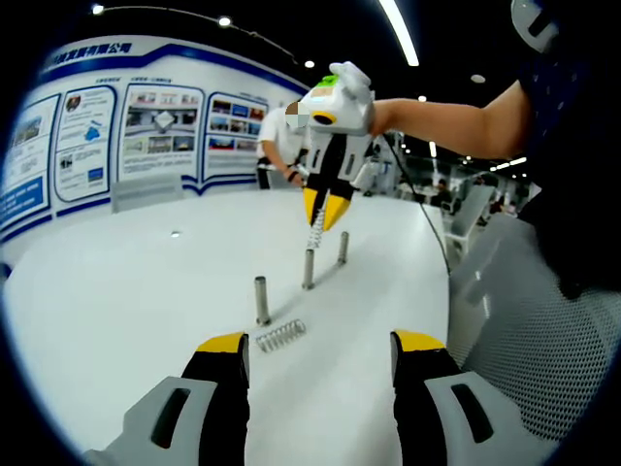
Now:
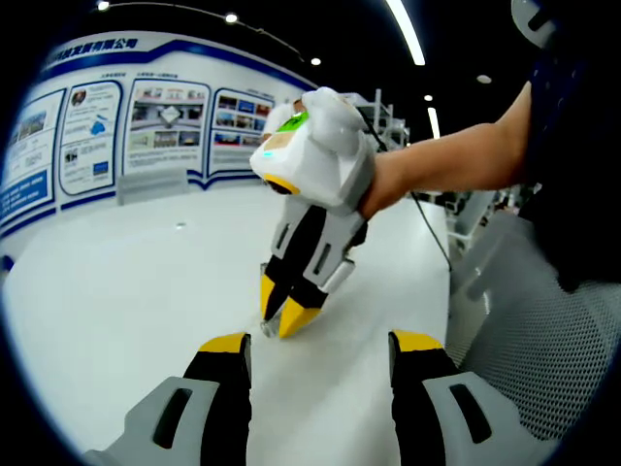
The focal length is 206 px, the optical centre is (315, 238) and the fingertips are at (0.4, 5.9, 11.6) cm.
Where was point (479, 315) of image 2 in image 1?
[479, 319]
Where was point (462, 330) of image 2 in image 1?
[462, 334]
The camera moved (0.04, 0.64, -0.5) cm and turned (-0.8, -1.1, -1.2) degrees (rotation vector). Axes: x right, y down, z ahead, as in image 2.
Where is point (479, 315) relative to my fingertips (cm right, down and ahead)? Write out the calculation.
Match in image 1: (479, 319)
Lens distortion: too large to triangulate
Depth ≈ 18.8 cm
Right of the camera ≈ 21.1 cm
Down from the camera ≈ 9.8 cm
From the fingertips = (right, down, depth) - fingertips = (21.1, 9.8, 18.8) - (0.4, 5.9, 11.6) = (20.7, 3.9, 7.2) cm
Between the fingers? no
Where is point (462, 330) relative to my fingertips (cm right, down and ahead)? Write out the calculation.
Match in image 1: (462, 334)
Lens distortion: too large to triangulate
Depth ≈ 20.1 cm
Right of the camera ≈ 19.4 cm
Down from the camera ≈ 12.2 cm
From the fingertips = (right, down, depth) - fingertips = (19.4, 12.2, 20.1) - (0.4, 5.9, 11.6) = (19.0, 6.3, 8.5) cm
Between the fingers? no
